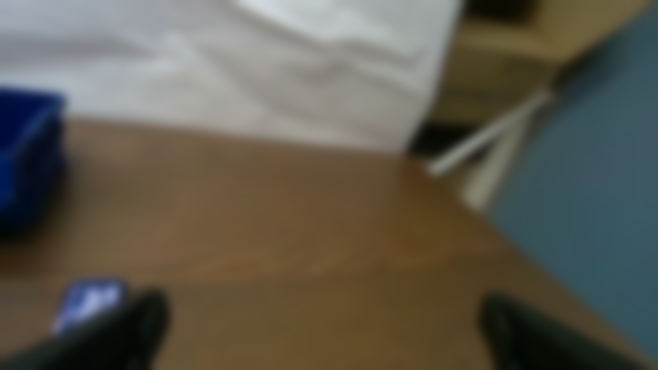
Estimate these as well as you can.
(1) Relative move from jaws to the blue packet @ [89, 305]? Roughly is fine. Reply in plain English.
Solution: Head 173 mm to the left, 114 mm down and 96 mm forward.
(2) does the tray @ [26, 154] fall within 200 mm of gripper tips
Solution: no
